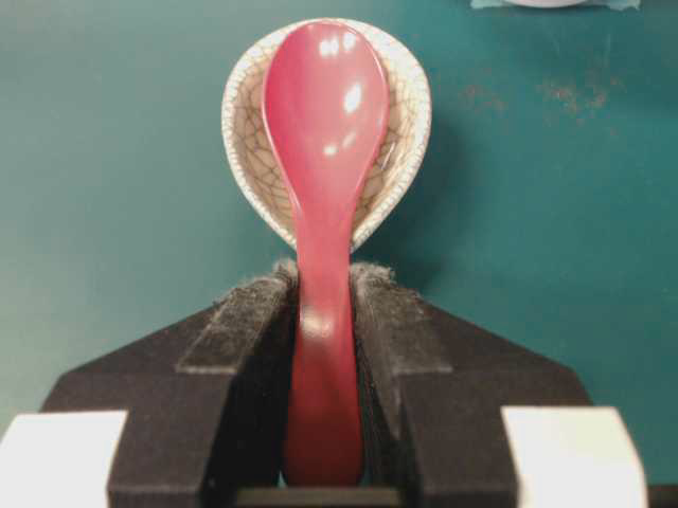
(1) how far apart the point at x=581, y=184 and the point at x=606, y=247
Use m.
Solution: 0.025
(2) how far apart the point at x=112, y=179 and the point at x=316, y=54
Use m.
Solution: 0.081
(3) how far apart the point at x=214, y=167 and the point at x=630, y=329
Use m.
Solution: 0.138
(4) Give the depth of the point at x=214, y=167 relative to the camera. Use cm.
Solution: 23.0
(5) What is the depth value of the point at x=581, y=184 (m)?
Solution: 0.220
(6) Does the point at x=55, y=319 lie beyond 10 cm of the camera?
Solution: Yes
